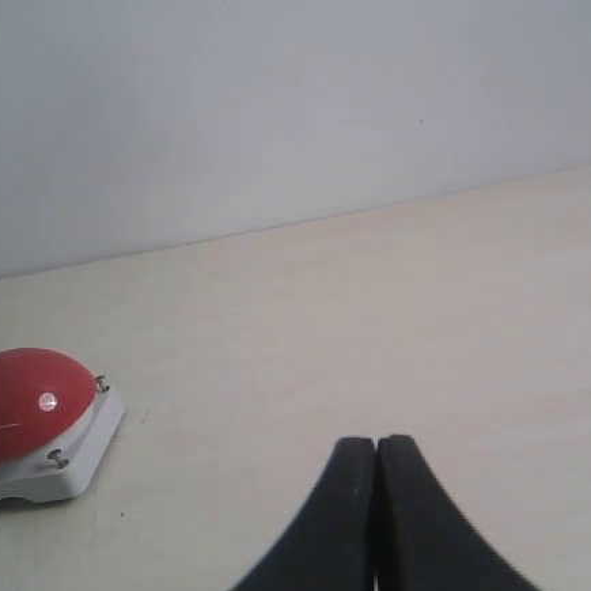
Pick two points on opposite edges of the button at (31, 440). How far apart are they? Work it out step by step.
Physical span ≈ 8.9 cm
Edge pixels: (31, 348), (31, 502)
Span in the image = 502 - 348 = 154 px
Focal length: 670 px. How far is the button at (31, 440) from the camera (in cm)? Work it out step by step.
Depth = focal length · physical span / span in the image = 670 · 8.9 / 154 = 38.7 cm
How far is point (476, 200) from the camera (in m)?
0.666
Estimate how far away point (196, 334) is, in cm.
53.0
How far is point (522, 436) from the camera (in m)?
0.374
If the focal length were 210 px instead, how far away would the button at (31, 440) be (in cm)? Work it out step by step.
Depth = focal length · physical span / span in the image = 210 · 8.9 / 154 = 12.1 cm
